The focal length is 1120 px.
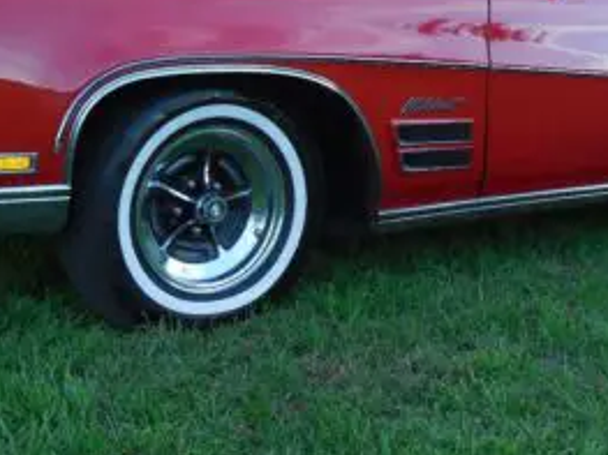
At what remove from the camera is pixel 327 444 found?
245 centimetres

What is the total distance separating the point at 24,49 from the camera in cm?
282

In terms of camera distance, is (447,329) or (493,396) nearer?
(493,396)

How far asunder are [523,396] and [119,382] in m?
0.98

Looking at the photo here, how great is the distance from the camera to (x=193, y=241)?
3.35 m

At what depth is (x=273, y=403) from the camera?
2664mm

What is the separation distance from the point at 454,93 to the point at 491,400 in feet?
3.73

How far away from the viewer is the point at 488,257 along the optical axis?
4.00 meters

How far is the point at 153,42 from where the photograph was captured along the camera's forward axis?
2.98 meters

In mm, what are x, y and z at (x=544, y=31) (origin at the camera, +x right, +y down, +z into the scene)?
(798, -652, 3634)

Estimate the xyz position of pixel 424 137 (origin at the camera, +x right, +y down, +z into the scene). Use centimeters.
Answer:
(37, -28, 342)

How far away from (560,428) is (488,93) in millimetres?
1319

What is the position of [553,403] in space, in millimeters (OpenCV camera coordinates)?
(602, 422, 2689)

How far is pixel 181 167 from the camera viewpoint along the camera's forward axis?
10.7ft

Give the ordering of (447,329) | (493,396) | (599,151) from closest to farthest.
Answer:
(493,396)
(447,329)
(599,151)

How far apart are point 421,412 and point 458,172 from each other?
1.11 metres

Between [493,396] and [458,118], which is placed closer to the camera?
[493,396]

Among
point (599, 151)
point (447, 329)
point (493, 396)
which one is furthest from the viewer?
point (599, 151)

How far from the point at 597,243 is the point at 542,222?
14.5 inches

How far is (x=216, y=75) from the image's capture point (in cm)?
315

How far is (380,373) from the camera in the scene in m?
2.86

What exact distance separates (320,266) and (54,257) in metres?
0.89

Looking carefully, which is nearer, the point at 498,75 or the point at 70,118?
the point at 70,118
